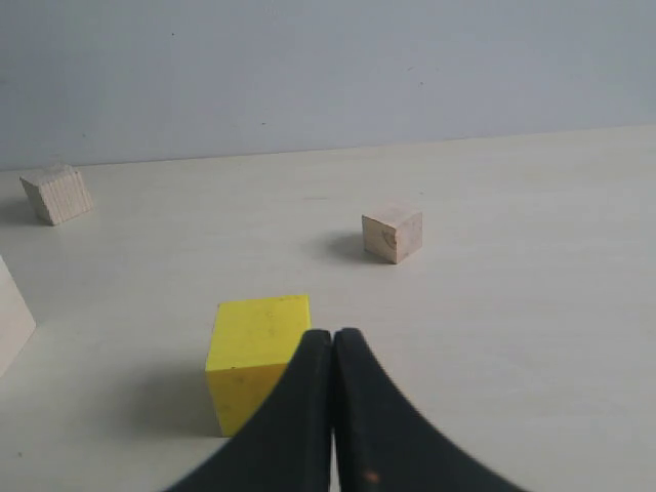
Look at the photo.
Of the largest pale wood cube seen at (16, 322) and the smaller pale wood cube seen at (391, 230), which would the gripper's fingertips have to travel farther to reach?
largest pale wood cube
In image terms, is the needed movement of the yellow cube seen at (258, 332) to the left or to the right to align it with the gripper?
right
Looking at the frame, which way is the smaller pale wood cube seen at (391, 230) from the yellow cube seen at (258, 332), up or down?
up
